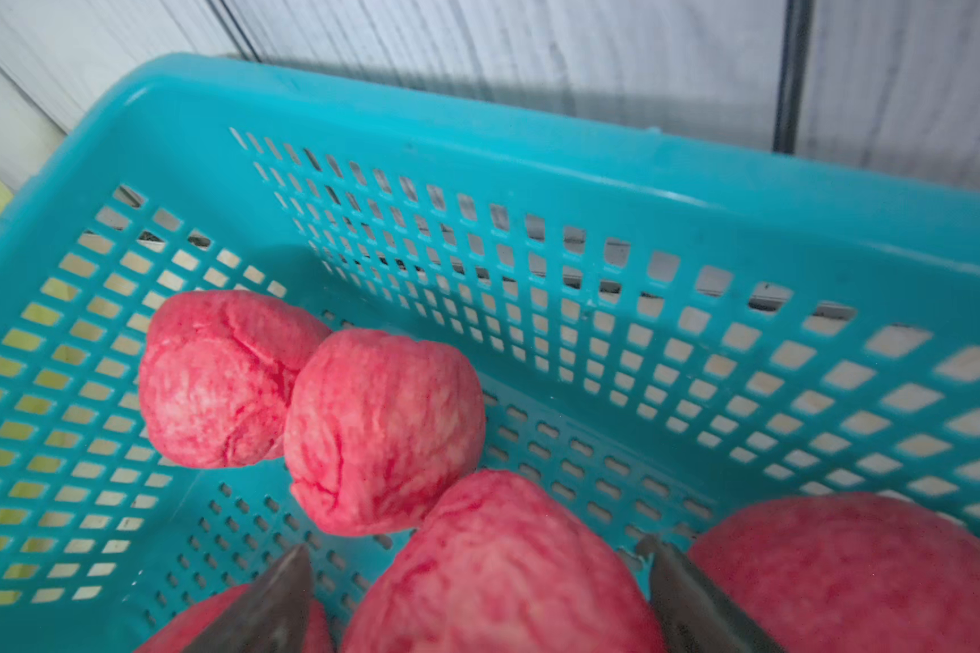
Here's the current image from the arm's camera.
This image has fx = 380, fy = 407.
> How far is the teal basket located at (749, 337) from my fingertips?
Approximately 0.086 metres.
